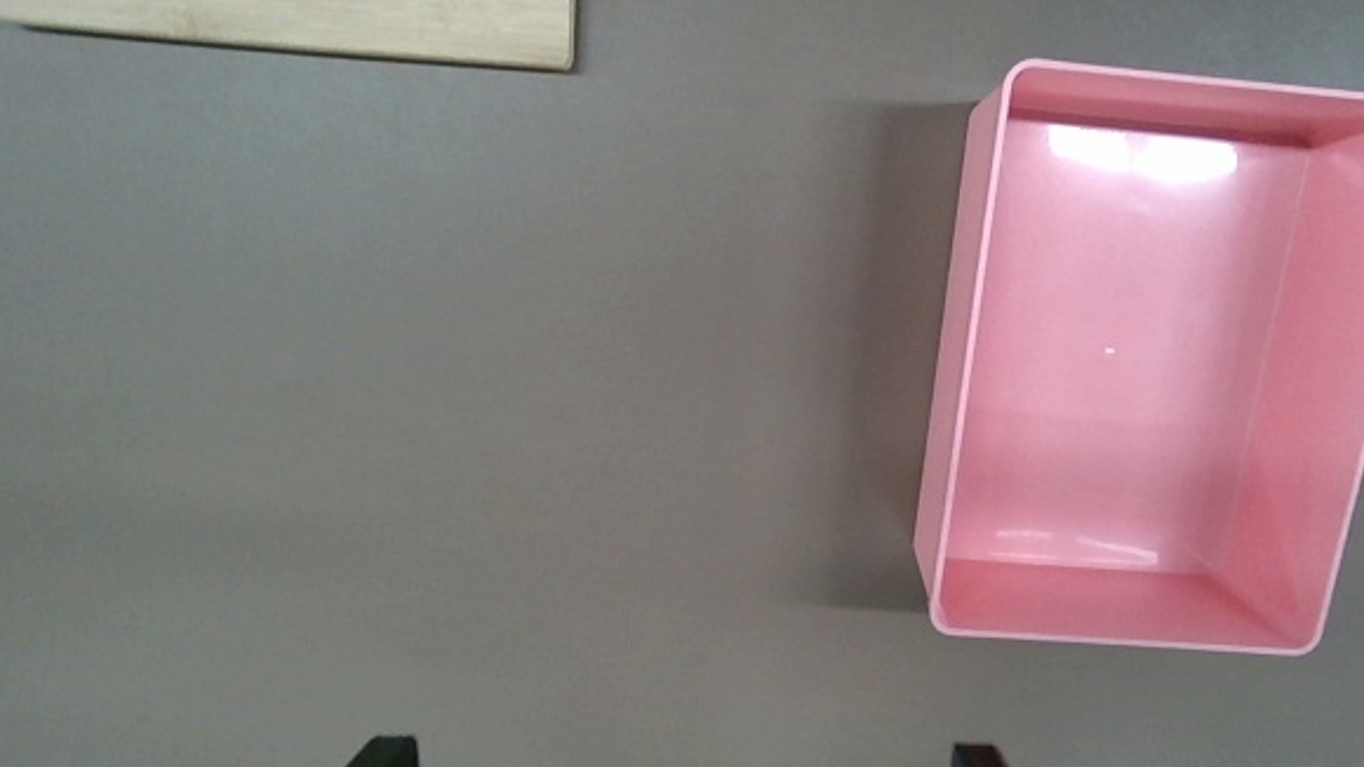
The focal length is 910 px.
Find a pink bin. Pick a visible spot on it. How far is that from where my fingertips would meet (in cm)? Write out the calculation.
Where the fingertips would meet: pixel (693, 763), depth ≈ 16.4 cm
Pink bin: pixel (1184, 250), depth ≈ 58.8 cm
Forward = object depth - fingertip depth = 58.8 - 16.4 = 42.4 cm
Right of the fingertips ≈ 29.0 cm
Down from the fingertips ≈ -17.8 cm
Distance = √(forward² + right² + down²) = √(42.4² + 29.0² + (-17.8)²) = 54.4 cm
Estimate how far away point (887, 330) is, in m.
0.596
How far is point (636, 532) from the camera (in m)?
0.624
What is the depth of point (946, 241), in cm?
58.4
